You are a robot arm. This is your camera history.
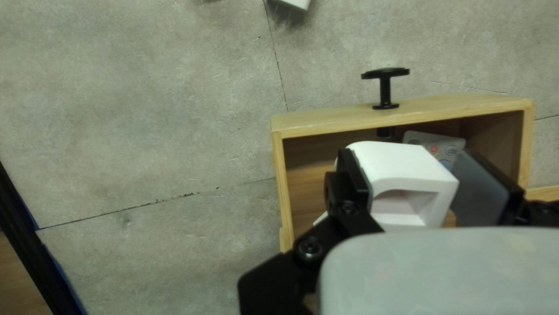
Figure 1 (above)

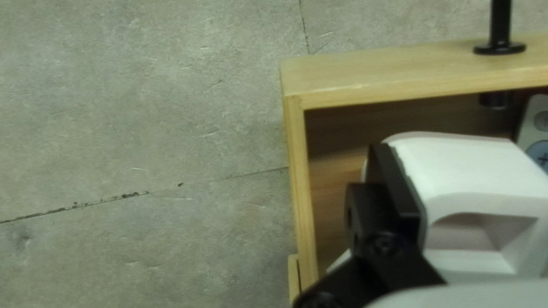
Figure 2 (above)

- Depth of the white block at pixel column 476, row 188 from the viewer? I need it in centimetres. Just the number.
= 15
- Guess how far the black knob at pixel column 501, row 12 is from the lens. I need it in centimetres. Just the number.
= 18
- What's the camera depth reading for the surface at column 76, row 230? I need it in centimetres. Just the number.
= 34
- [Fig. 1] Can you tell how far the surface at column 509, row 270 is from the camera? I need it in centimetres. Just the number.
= 7
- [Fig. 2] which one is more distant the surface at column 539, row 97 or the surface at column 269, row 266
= surface at column 269, row 266
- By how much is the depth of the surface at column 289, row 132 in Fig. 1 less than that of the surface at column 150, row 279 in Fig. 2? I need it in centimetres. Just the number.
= 18
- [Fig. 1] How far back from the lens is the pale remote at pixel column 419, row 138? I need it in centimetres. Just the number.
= 23
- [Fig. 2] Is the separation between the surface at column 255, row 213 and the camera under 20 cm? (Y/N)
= N.
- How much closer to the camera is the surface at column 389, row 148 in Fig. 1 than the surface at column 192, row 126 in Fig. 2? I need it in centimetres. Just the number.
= 14
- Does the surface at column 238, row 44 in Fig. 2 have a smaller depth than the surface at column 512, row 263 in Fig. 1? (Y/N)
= N.
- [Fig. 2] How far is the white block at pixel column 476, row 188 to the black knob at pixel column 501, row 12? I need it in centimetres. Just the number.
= 7
